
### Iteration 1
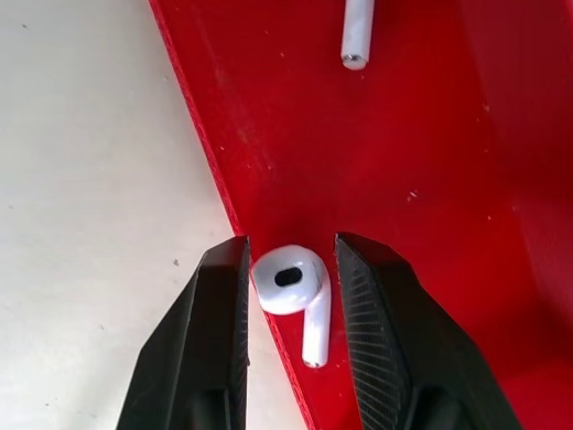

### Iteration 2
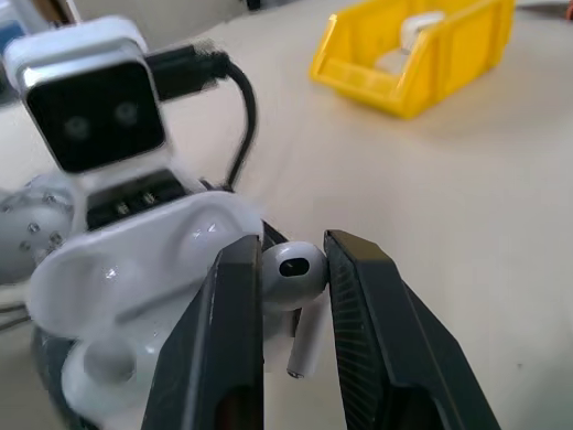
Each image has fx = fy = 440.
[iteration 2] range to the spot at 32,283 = 97 millimetres
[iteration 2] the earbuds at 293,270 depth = 98 millimetres
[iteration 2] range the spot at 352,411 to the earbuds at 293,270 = 35 millimetres
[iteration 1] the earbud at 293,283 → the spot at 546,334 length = 76 millimetres
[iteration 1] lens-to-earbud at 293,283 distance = 105 millimetres
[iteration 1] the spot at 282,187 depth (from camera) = 117 millimetres
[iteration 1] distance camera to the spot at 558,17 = 90 millimetres
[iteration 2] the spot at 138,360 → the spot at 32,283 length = 31 millimetres
